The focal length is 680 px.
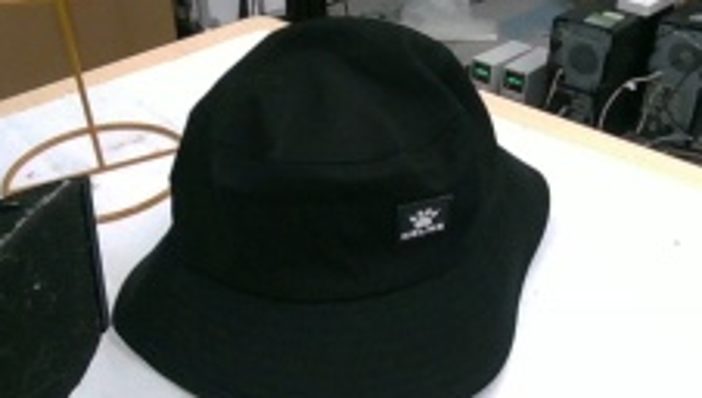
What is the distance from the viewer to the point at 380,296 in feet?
1.206

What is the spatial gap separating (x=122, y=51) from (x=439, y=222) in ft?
6.707

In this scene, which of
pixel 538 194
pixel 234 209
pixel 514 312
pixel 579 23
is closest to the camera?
pixel 234 209

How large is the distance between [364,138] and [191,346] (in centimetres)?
15.4

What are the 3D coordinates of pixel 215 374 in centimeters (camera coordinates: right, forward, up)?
(-7.3, 37.0, -9.5)

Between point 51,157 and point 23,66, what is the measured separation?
1.628m

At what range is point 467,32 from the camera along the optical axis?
2608mm

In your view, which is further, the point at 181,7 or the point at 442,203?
the point at 181,7

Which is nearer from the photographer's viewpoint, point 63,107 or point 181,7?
point 63,107

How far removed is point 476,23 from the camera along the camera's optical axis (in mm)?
2691

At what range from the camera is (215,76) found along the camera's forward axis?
0.747 meters

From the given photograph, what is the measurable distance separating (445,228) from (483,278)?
0.048 meters

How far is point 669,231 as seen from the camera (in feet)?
1.626

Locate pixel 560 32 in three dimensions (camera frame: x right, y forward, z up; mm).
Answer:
(536, 1711, 426)

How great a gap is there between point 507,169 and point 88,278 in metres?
0.405

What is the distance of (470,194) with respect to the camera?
1.204 feet

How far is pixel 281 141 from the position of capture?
0.329 metres

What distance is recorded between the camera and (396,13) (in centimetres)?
280.6

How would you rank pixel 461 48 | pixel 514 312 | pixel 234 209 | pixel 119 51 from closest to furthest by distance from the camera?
pixel 234 209
pixel 514 312
pixel 119 51
pixel 461 48

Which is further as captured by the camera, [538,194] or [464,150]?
[538,194]

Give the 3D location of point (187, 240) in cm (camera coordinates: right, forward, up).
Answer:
(-9.1, 37.7, -2.3)

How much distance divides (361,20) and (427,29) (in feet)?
7.740

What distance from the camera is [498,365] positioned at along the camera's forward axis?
0.381 metres
